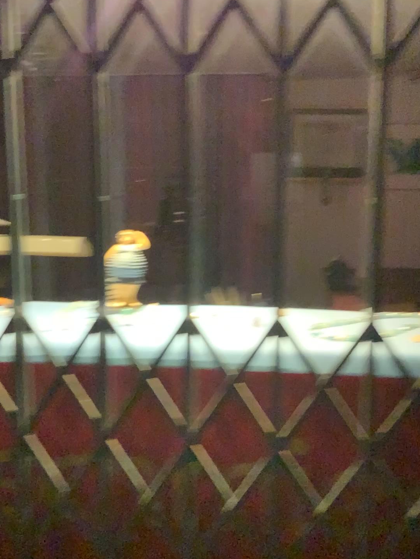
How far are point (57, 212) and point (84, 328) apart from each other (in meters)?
3.32

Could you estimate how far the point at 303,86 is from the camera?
178 inches

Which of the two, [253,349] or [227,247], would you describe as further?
[227,247]

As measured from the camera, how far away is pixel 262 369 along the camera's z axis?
1139 mm

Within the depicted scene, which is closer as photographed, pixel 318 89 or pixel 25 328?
pixel 25 328

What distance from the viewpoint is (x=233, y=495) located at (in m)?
1.16

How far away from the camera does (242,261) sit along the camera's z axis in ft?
14.7

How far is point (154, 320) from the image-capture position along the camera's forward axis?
4.18ft

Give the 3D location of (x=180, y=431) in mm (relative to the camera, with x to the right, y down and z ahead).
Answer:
(-53, 274, 1156)

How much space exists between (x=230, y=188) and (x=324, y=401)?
330 cm

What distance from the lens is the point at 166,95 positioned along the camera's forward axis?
4226mm

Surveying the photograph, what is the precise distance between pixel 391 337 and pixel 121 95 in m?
3.51

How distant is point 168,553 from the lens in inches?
48.2

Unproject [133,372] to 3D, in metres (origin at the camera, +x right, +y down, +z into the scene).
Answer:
(-0.14, 0.17, 1.17)

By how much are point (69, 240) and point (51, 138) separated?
72cm

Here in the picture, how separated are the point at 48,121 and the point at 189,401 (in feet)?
11.4

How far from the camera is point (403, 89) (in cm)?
440

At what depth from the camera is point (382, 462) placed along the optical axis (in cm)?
109

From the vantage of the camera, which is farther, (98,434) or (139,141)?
(139,141)

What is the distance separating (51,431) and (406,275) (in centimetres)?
288

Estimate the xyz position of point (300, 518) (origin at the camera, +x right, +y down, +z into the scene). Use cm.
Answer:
(16, 43, 115)
